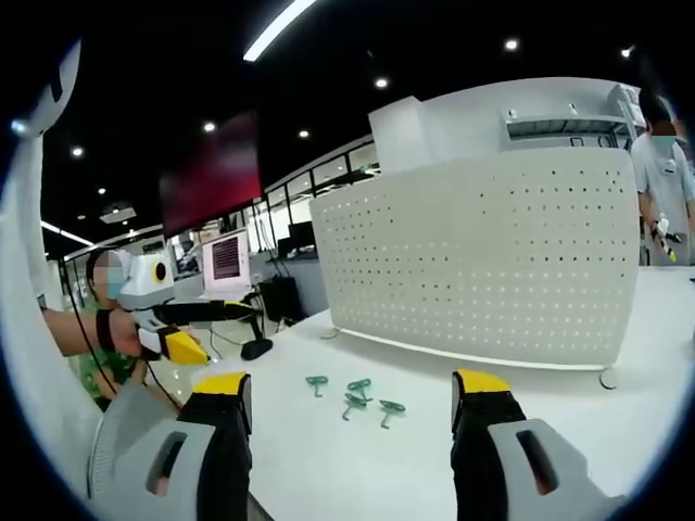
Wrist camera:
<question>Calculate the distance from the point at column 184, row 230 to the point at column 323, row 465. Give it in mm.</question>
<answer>951 millimetres</answer>
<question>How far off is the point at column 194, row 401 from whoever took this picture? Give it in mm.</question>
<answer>67 millimetres</answer>
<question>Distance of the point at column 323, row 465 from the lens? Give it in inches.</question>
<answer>8.7 inches</answer>
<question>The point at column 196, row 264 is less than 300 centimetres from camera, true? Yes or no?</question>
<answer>no</answer>
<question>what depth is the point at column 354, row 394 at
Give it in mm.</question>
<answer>368 millimetres</answer>
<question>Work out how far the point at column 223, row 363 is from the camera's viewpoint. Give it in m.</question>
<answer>0.526 metres</answer>
